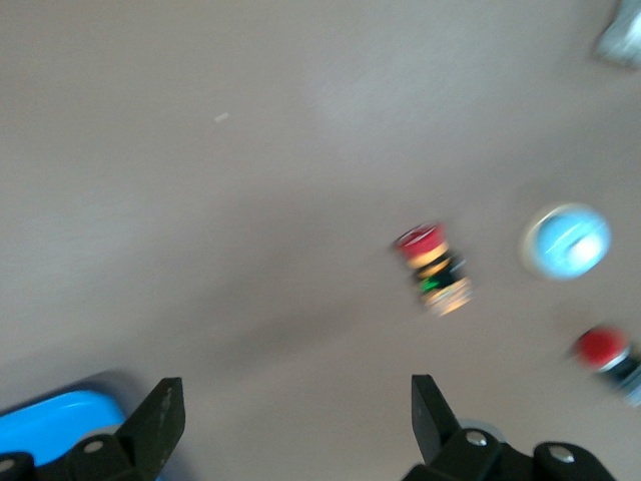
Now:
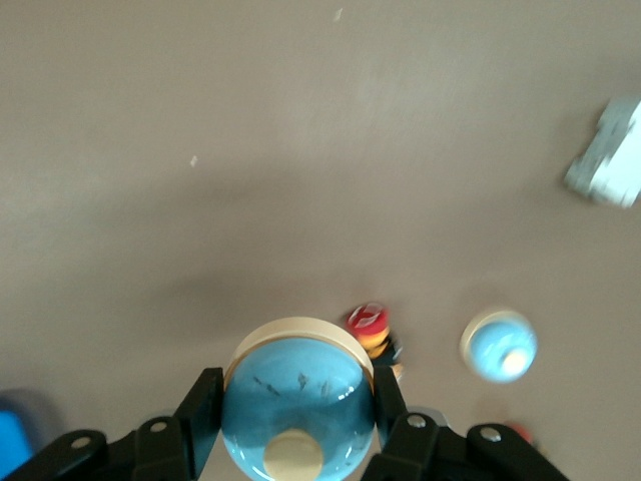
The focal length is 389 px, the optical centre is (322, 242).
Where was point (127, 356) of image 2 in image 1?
[198, 322]
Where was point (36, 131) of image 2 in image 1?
[80, 122]
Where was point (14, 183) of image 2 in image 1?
[70, 176]
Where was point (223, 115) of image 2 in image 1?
[244, 66]
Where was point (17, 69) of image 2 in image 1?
[55, 68]
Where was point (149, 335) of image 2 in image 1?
[215, 297]
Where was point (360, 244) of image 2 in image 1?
[399, 164]
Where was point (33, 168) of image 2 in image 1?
[83, 158]
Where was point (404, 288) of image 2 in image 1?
[452, 201]
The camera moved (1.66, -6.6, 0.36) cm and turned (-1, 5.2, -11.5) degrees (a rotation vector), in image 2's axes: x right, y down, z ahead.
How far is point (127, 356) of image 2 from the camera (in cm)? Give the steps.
In image 1: (198, 322)
Lens distortion: small
Corrected for the turn = (198, 322) rotated by (1, -5.2, 11.5) degrees = (145, 287)
Disparity in y = 287 - 356 = -69 px
Pixels from centre = 287 - 242 = 45 px
Depth = (focal length × move down - pixels from centre × move ahead) / disparity = (389 × (-6.6) - 45 × 0.36) / (-69) = (-2567.4 - 16.2) / (-69) = -2583.6 / (-69) = 37.4 cm
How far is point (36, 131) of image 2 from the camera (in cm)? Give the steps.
In image 1: (80, 122)
Lens distortion: small
Corrected for the turn = (80, 122) rotated by (1, -5.2, 11.5) degrees = (59, 54)
Disparity in y = 54 - 131 = -77 px
Pixels from centre = 54 - 242 = -188 px
Depth = (focal length × move down - pixels from centre × move ahead) / disparity = (389 × (-6.6) - (-188) × 0.36) / (-77) = (-2567.4 - (-67.68)) / (-77) = -2499.72 / (-77) = 32.5 cm
